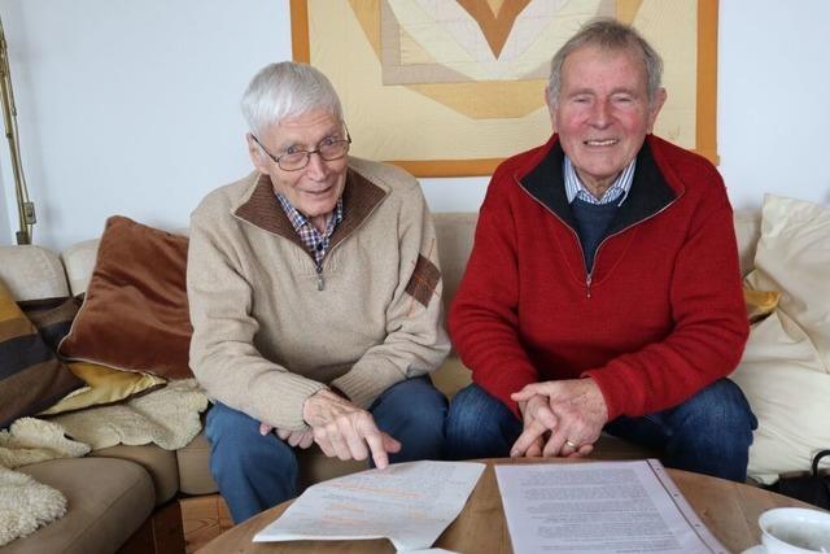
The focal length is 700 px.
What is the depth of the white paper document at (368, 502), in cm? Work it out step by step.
Edge pixels: (253, 540), (485, 466)
True span: about 31.6 cm
Span in pixels = sqrt((485 - 253)^2 + (540 - 466)^2) = 244 px
Distance from the camera = focal length * true span / span in pixels = 700 * 31.6 / 244 = 90.7 cm
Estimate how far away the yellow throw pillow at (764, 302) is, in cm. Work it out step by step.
Edge pixels: (753, 287), (753, 324)
True span: about 8.8 cm
Span in pixels = 324 - 287 = 37 px
Distance from the camera = focal length * true span / span in pixels = 700 * 8.8 / 37 = 166.5 cm
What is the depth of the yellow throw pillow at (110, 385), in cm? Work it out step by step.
Edge pixels: (52, 405), (166, 382)
True span: about 28.4 cm
Span in pixels = sqrt((166 - 52)^2 + (405 - 382)^2) = 116 px
Distance from the camera = focal length * true span / span in pixels = 700 * 28.4 / 116 = 171.4 cm
